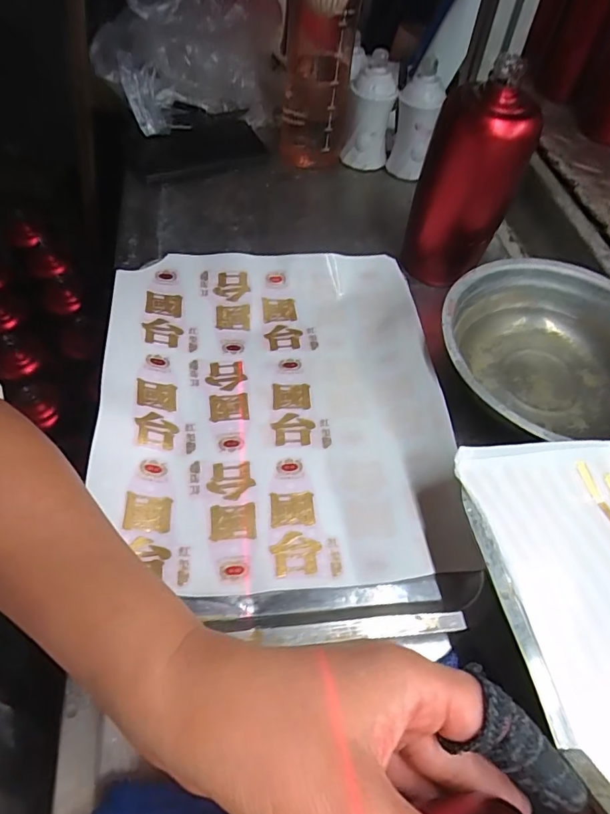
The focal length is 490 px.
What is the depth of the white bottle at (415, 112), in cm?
57.8
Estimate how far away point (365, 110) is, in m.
0.57
